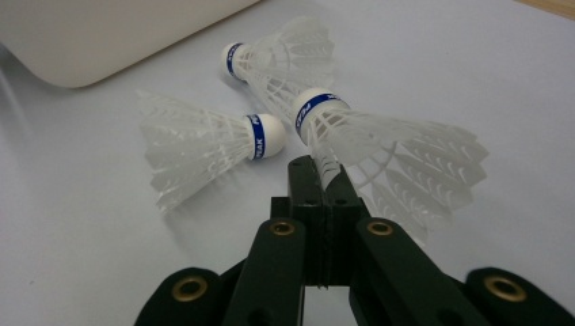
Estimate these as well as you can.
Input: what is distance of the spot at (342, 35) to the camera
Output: 25 cm
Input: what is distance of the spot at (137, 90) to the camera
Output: 23 cm
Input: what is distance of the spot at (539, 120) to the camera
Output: 19 cm
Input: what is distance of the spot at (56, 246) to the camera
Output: 16 cm
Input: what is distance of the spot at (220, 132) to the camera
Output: 16 cm
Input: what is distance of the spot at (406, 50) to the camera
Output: 24 cm
